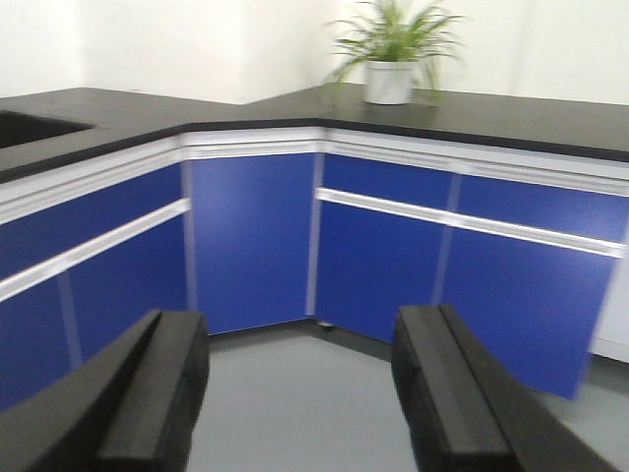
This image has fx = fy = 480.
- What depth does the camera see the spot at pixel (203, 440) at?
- 124.5 centimeters
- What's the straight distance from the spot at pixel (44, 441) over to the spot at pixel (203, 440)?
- 131.3 centimeters
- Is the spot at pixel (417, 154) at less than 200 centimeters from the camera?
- yes
